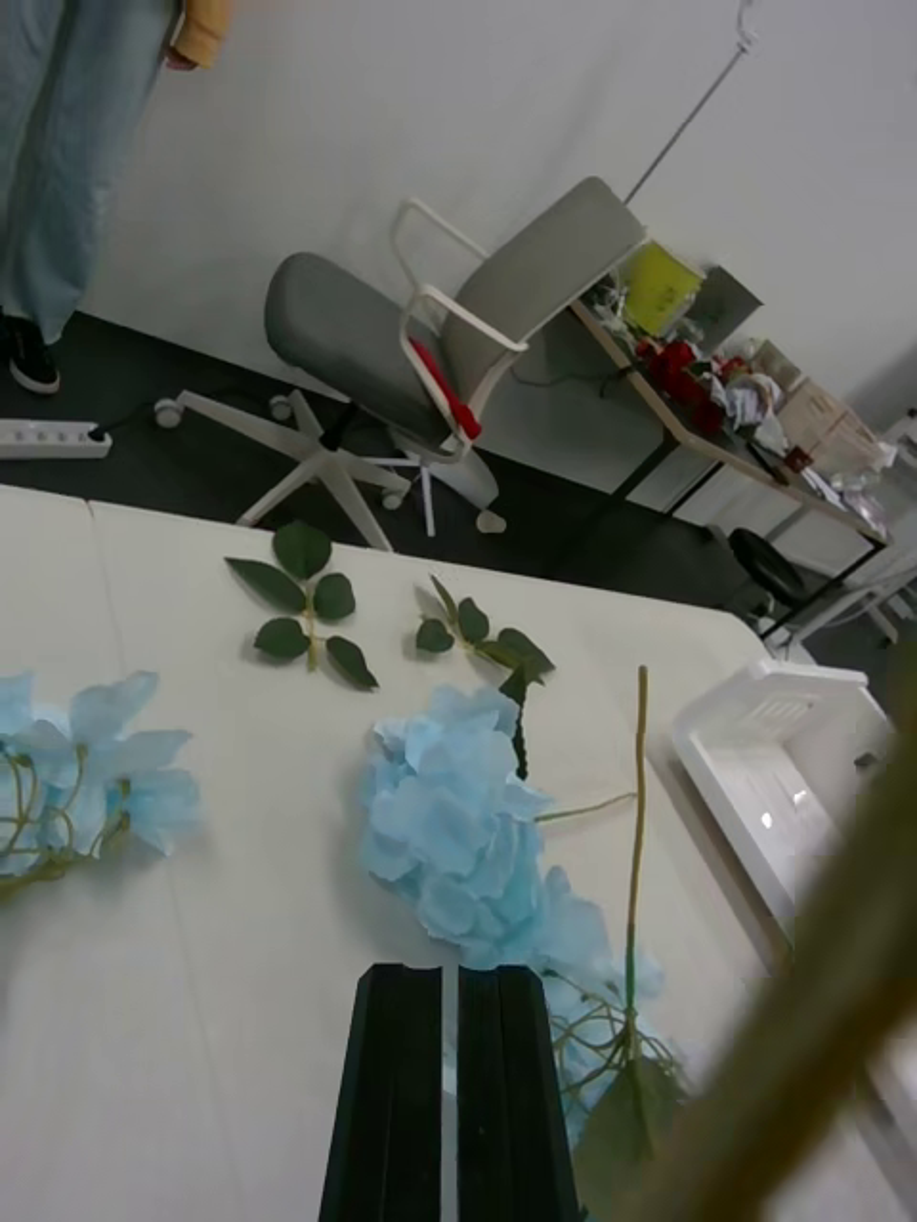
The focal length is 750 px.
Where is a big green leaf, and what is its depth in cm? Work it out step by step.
Location: (268, 583)
Edge pixels: (248, 560), (299, 611)
Apparent size = sqrt((299 - 248)^2 + (611 - 560)^2) = 72 px
Real size: about 4.9 cm
Depth = focal length * real size / apparent size = 750 * 4.9 / 72 = 51.0 cm
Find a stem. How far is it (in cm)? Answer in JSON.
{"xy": [631, 995], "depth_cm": 33.5}
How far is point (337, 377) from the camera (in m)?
1.49
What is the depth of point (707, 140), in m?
2.12
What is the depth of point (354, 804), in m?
0.43
